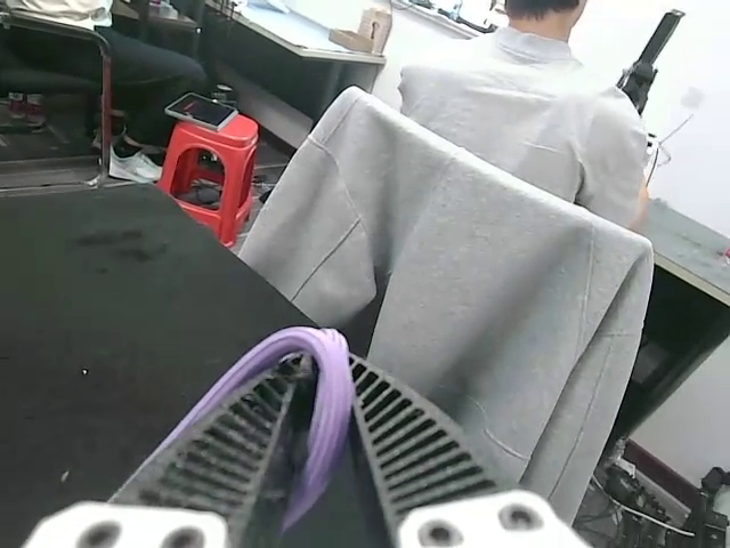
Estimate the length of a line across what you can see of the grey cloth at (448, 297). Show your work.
Physical size ~ 58.4 cm
Endpoints: (266, 203), (624, 389)
Size in pixels = sqrt((624 - 266)**2 + (389 - 203)**2) = 403 px
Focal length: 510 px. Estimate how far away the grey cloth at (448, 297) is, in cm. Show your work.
Depth = focal length * physical size / size in pixels = 510 * 58.4 / 403 = 73.9 cm
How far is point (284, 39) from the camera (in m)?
1.910
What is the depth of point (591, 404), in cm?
67.3
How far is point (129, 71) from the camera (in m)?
1.677
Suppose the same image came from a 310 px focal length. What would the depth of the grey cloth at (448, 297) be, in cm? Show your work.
Depth = focal length * physical size / size in pixels = 310 * 58.4 / 403 = 44.9 cm
